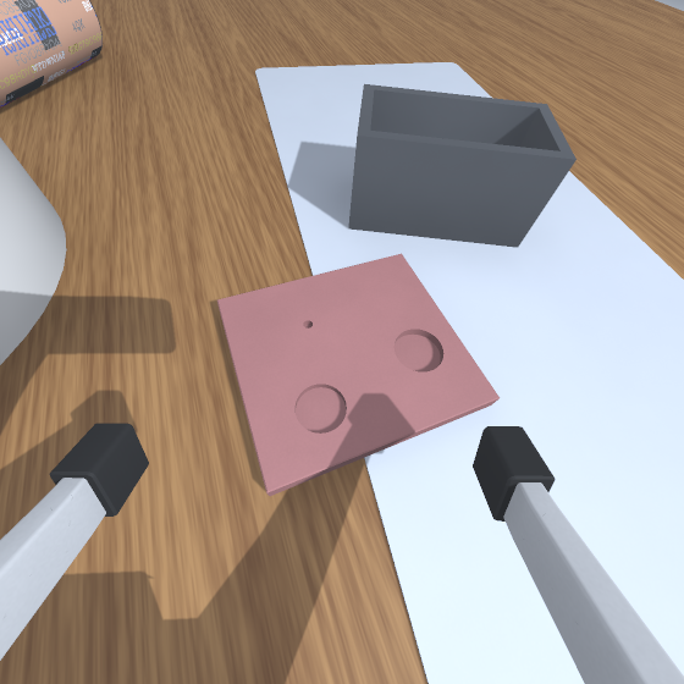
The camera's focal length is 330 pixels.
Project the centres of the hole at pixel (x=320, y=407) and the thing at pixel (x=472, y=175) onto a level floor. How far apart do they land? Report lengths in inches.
5.9
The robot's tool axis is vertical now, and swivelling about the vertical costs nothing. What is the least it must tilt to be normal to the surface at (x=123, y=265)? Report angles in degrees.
0
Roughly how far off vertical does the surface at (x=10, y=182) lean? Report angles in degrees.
1
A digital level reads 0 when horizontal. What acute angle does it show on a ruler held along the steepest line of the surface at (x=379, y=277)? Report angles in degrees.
0
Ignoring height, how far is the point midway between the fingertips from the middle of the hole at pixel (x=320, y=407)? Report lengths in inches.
0.8
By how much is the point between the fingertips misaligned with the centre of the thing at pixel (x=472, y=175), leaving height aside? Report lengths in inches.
6.7
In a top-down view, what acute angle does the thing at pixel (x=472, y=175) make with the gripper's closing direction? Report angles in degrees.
5
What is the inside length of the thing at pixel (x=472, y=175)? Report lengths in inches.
3.5
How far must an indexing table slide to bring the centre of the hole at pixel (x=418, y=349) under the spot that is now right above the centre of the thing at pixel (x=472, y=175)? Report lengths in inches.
4.4
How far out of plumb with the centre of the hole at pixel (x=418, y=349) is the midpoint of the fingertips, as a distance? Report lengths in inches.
2.5
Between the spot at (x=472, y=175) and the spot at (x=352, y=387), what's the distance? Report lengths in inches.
4.6
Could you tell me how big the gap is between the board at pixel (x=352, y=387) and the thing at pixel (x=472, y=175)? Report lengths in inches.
1.0
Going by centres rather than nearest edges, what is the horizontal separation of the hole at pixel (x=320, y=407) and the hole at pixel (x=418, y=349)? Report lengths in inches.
1.9
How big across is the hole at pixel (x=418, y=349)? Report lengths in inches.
0.8
